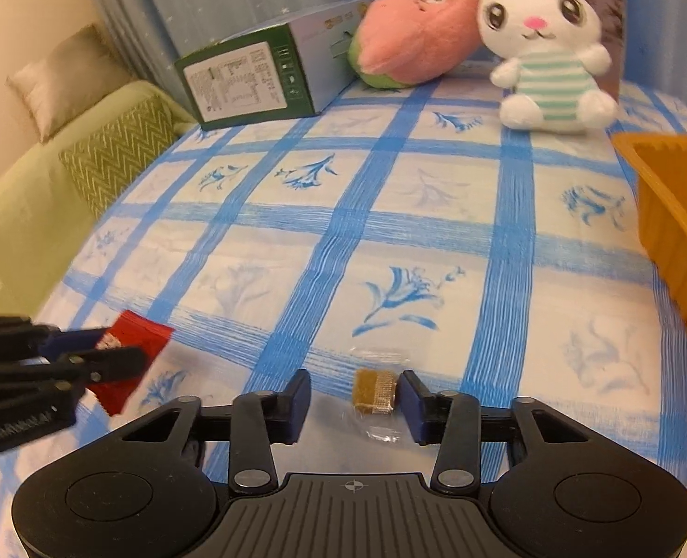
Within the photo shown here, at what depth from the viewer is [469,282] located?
0.20 m

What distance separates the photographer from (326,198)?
27.8 cm

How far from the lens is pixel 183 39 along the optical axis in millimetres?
899

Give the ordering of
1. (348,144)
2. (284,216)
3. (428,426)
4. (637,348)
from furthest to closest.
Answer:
1. (348,144)
2. (284,216)
3. (637,348)
4. (428,426)

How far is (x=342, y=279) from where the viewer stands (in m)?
0.22

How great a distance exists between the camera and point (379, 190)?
0.27 m

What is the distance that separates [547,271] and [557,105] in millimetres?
174

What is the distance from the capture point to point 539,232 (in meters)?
0.20

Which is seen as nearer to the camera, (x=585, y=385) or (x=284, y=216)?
(x=585, y=385)

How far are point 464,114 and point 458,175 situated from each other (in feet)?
0.39

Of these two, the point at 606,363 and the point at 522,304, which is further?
the point at 522,304

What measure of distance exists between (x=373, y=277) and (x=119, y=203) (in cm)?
38.7

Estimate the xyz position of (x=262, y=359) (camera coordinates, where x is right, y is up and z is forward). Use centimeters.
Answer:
(-4.8, -4.7, 19.9)

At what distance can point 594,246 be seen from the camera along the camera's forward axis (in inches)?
7.32

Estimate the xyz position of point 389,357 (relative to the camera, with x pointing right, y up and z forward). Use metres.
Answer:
(0.024, -0.042, 0.181)

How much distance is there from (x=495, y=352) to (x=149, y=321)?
20.1 cm

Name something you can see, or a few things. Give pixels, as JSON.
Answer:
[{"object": "orange ridged tray", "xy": [670, 234]}]

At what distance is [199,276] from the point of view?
26.0 cm
